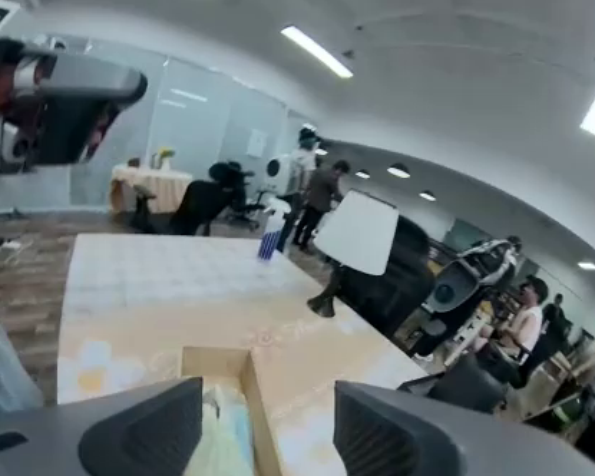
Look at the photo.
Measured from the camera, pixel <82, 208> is 227 centimetres away.
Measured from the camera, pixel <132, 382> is 23 centimetres away.
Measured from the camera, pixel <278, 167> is 221 centimetres away.
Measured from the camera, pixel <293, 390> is 34 centimetres away.
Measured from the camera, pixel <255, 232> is 379 centimetres away.
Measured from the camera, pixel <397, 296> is 77 centimetres away.
